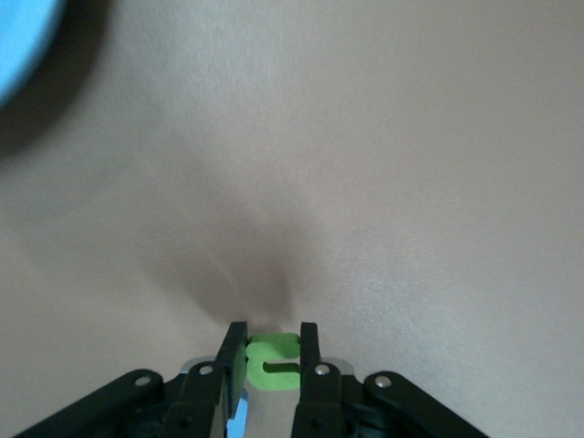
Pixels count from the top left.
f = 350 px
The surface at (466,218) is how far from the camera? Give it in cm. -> 17.8 cm
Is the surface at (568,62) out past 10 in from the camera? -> No
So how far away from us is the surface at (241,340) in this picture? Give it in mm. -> 145 mm
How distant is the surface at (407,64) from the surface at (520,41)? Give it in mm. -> 56 mm
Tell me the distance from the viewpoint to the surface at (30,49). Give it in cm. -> 13.0 cm
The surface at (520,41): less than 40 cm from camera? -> Yes
